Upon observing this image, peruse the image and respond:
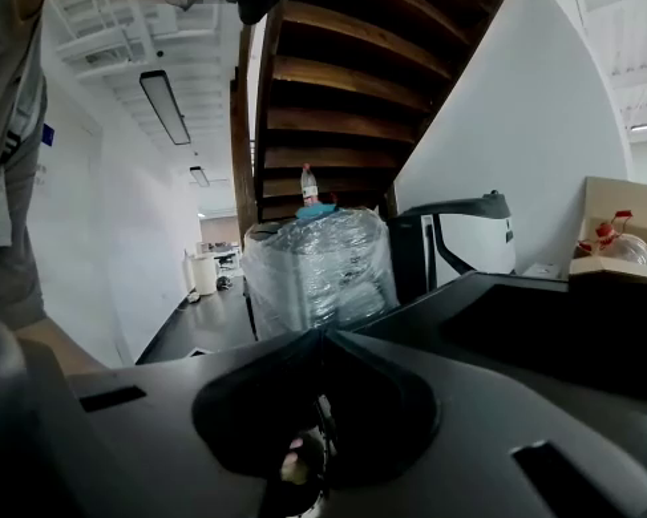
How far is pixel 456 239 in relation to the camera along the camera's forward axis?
0.848 metres

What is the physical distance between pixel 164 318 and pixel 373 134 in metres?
3.190

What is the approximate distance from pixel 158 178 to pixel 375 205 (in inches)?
127.34

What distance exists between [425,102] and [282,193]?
4.122 feet

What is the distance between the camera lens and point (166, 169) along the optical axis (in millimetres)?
2808

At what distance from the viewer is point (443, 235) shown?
2.947ft

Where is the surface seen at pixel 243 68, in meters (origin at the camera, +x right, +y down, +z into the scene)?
(-0.500, -1.154, 0.868)

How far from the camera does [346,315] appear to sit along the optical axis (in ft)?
2.143

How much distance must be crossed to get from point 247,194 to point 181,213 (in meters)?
3.477

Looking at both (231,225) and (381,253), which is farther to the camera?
(231,225)

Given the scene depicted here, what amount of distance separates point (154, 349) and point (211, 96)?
2769mm

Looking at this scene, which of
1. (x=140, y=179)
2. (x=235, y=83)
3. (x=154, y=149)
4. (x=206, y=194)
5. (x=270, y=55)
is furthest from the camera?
(x=206, y=194)

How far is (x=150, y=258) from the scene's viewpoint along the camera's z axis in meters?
2.169

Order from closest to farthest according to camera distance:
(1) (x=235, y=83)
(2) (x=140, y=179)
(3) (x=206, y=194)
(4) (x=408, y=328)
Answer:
(4) (x=408, y=328) → (1) (x=235, y=83) → (2) (x=140, y=179) → (3) (x=206, y=194)

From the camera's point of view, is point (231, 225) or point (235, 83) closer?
point (235, 83)

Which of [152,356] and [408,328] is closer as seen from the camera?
[408,328]

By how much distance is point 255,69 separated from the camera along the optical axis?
35.67 inches

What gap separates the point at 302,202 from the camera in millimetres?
1728

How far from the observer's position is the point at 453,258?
861 mm

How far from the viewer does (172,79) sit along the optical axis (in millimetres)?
1133

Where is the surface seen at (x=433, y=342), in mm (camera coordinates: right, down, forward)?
(164, 128, 275)

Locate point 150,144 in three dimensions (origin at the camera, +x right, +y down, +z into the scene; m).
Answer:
(-2.506, -1.572, 2.072)

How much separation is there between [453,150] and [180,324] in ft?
11.561
